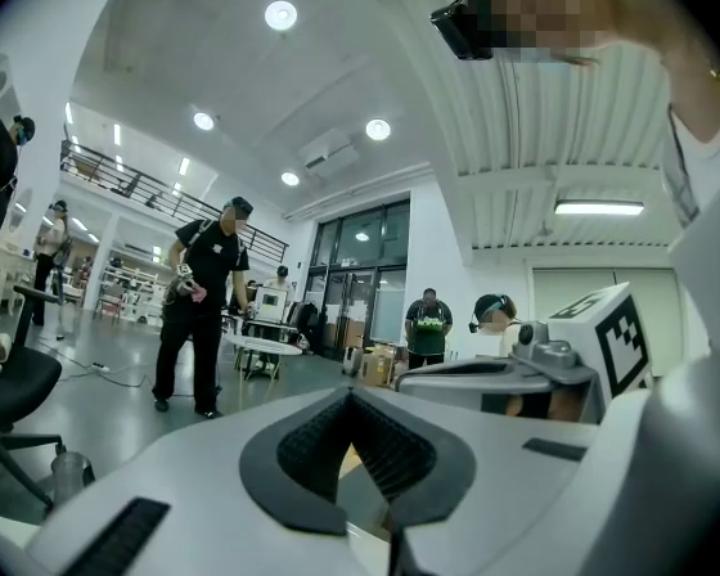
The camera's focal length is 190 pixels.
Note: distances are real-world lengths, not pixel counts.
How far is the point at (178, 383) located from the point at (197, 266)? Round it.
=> Around 4 ft.
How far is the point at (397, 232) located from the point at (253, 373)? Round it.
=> Around 14 ft.
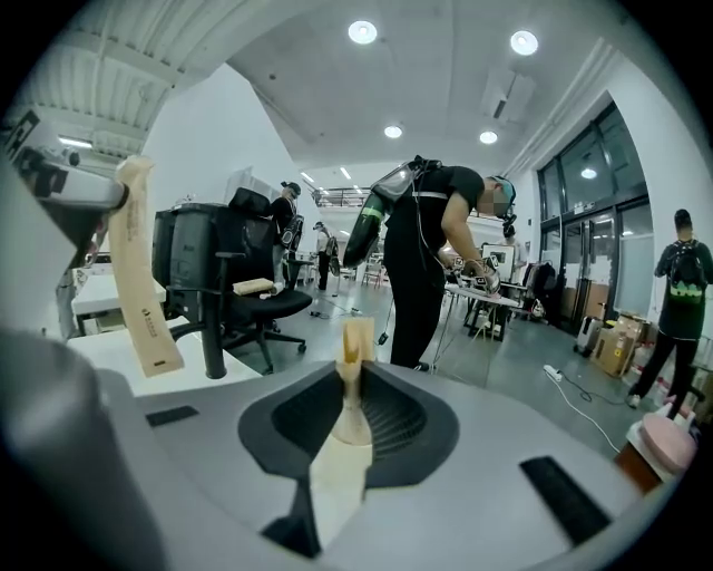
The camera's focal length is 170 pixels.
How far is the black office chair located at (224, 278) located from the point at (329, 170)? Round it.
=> Around 23 ft.
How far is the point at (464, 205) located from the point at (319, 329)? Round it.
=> Around 5 ft.
